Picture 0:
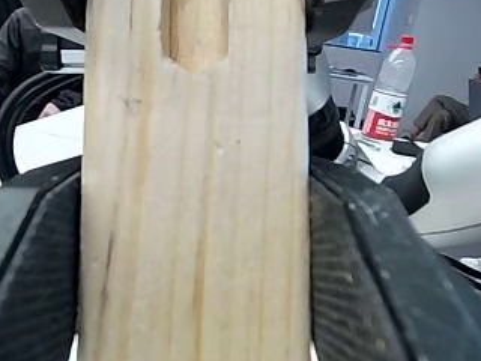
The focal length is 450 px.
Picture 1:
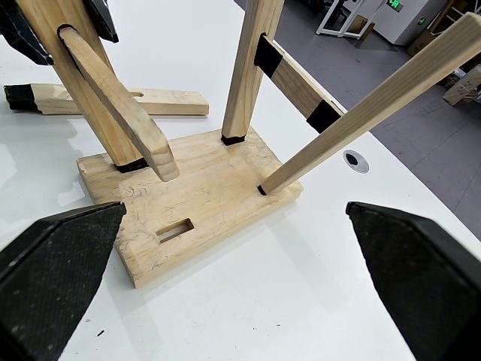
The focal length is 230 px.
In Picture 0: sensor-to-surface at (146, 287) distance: 76 mm.
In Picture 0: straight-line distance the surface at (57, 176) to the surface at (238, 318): 39 mm.
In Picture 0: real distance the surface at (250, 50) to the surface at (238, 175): 22 mm.
